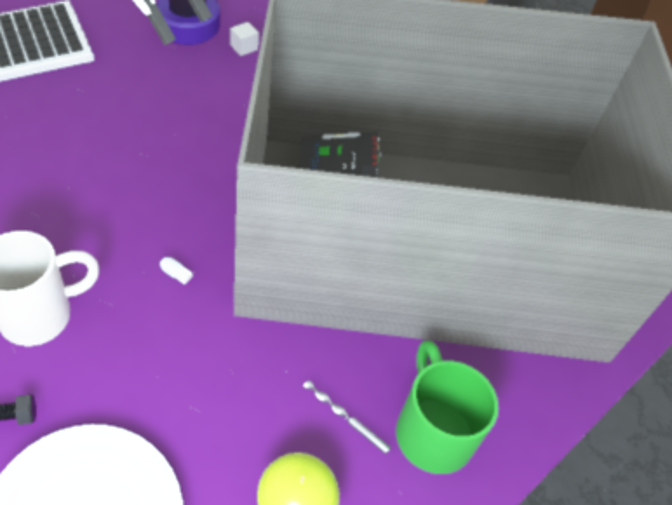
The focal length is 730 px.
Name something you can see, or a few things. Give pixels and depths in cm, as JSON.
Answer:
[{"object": "mug", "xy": [20, 269], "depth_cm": 70.0}]

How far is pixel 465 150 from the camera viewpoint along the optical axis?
896mm

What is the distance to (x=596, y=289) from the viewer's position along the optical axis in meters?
0.672

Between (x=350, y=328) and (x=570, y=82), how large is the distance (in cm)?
35.6

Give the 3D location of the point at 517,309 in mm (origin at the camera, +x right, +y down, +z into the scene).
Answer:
(167, 52, 703)

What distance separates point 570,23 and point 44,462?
649mm

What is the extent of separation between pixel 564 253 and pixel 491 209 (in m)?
0.085

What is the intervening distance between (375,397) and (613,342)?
0.236m

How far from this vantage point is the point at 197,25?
0.974 meters

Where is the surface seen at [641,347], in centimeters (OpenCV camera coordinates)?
(30.8, 9.6, 78.4)

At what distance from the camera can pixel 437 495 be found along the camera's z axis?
0.660m

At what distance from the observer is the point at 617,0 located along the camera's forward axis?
2.248 meters

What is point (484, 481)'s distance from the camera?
2.210 ft

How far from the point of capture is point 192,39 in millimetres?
986

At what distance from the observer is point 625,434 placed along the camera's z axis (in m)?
1.712
